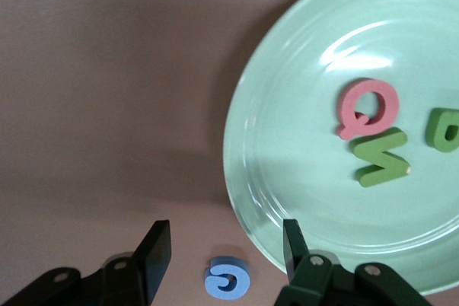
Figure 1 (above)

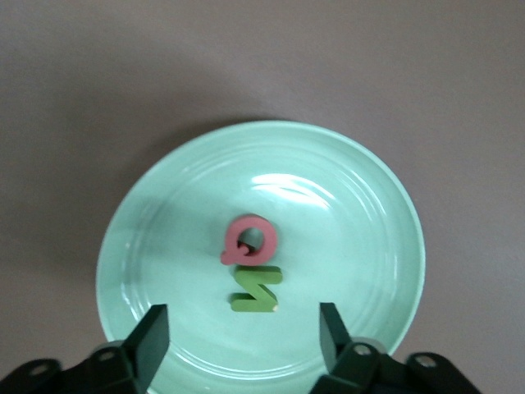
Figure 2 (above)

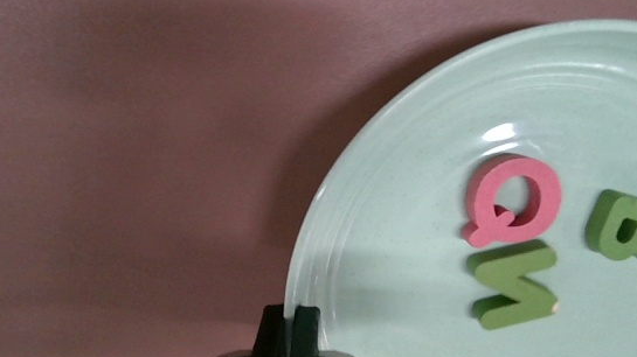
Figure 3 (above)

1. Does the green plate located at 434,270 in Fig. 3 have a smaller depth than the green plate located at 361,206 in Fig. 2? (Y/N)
Y
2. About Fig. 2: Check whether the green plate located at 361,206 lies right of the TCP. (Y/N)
Y
